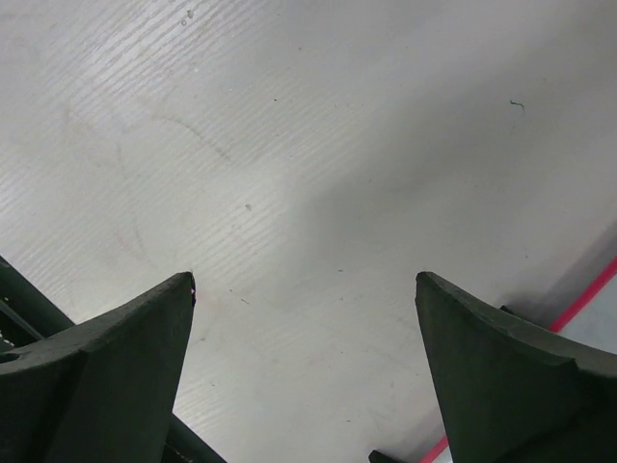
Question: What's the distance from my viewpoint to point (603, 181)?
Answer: Looks like 9.3 in.

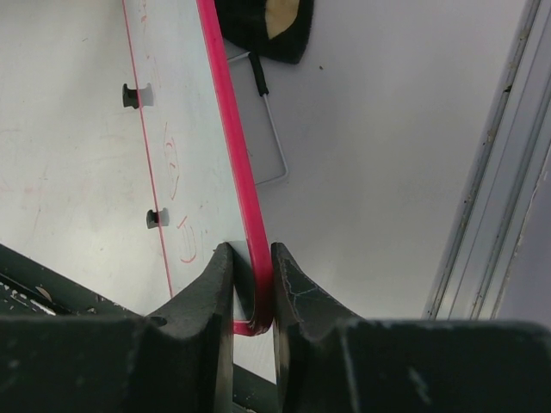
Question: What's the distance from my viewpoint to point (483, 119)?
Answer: Looks like 13.9 in.

